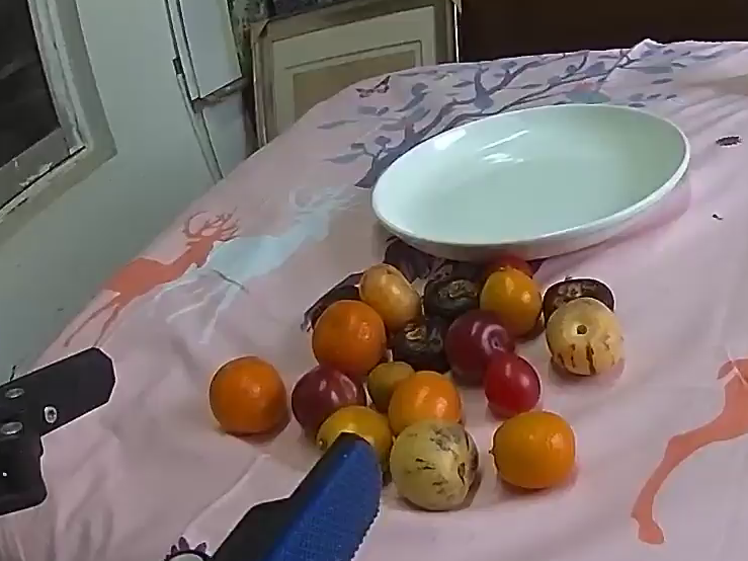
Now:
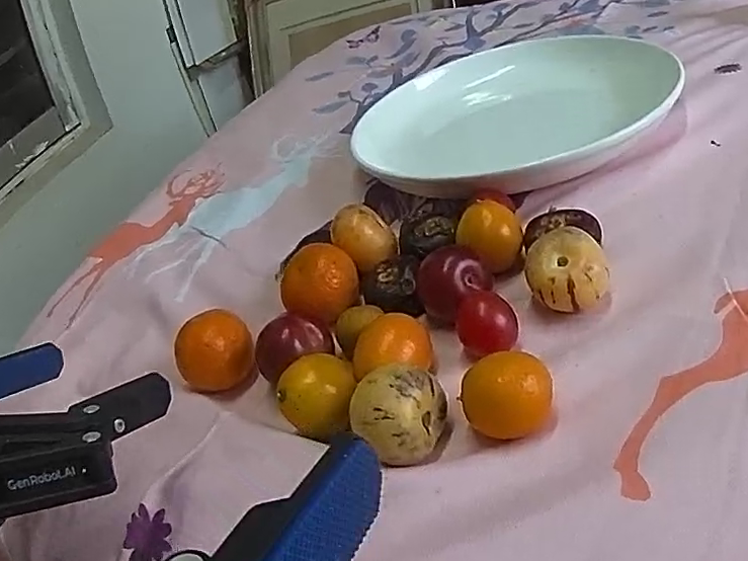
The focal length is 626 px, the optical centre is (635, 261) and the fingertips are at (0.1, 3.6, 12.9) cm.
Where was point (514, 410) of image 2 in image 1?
[542, 464]
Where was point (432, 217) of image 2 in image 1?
[455, 279]
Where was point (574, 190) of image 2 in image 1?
[587, 259]
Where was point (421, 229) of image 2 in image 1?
[445, 291]
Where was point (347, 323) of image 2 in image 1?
[379, 378]
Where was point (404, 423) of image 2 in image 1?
[443, 473]
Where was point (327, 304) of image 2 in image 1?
[359, 358]
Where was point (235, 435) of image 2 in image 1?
[269, 475]
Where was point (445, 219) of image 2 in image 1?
[468, 282]
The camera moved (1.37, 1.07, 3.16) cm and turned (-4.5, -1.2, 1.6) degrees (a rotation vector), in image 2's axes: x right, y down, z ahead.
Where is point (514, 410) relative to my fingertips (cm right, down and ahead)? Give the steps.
Match in image 1: (542, 464)
Lens distortion: small
With the camera's turn undone = (542, 464) rotated by (4.5, 1.2, -1.6) degrees = (562, 413)
Shift in x = 562 − 514 = 48 px
Pixels from centre = 562 − 635 = -73 px
Depth = (focal length × move right − pixels from centre × move ahead) / shift = (626 × 1.37 − (-73) × 3.16) / 48 = (857.62 − (-230.68)) / 48 = 1088.3 / 48 = 22.7 cm
Right of the camera ≈ -4.5 cm
Down from the camera ≈ 5.6 cm
From the fingertips = (right, down, depth) − fingertips = (-4.5, 5.6, 22.7) − (0.1, 3.6, 12.9) = (-4.6, 2.0, 9.8) cm
Between the fingers? no
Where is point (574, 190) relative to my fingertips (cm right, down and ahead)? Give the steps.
Match in image 1: (587, 259)
Lens distortion: small
With the camera's turn undone = (587, 259) rotated by (4.5, 1.2, -1.6) degrees = (599, 211)
Shift in x = 599 − 574 = 25 px
Pixels from centre = 599 − 635 = -36 px
Depth = (focal length × move right − pixels from centre × move ahead) / shift = (626 × 1.37 − (-36) × 3.16) / 25 = (857.62 − (-113.76)) / 25 = 971.38 / 25 = 38.9 cm
Right of the camera = (x − centre x) × depth / focal length = (574 − 635) × 38.9 / 626 = -3.8 cm
Down from the camera = (y − centre y) × depth / focal length = (190 − 261) × 38.9 / 626 = -4.4 cm
From the fingertips = (right, down, depth) − fingertips = (-3.8, -4.4, 38.9) − (0.1, 3.6, 12.9) = (-3.9, -8.0, 26.0) cm
Between the fingers? no
